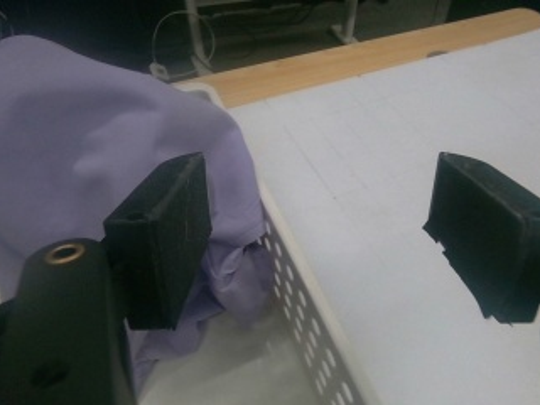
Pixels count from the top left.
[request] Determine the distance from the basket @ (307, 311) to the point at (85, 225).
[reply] 0.108 meters
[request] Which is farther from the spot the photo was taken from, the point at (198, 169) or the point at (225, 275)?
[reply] the point at (225, 275)
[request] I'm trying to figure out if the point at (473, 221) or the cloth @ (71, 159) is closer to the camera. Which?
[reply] the point at (473, 221)
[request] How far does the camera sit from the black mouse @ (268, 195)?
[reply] There isn't a black mouse in this view.
